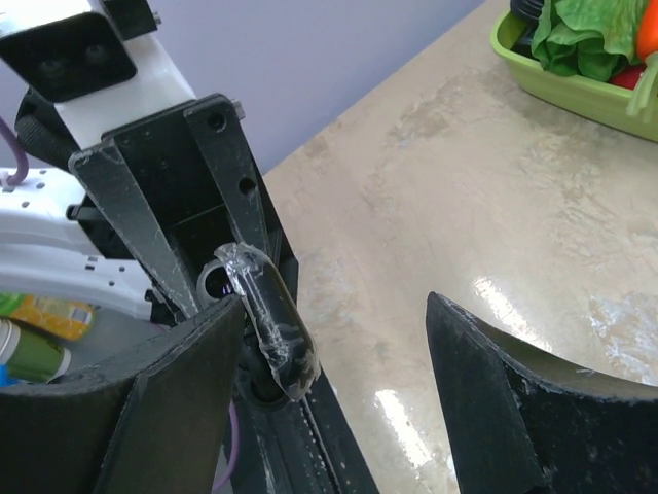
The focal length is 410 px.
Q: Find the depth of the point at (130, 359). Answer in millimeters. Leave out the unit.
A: 85
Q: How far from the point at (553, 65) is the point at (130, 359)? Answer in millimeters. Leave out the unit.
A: 466
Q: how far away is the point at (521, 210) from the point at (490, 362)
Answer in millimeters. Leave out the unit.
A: 410
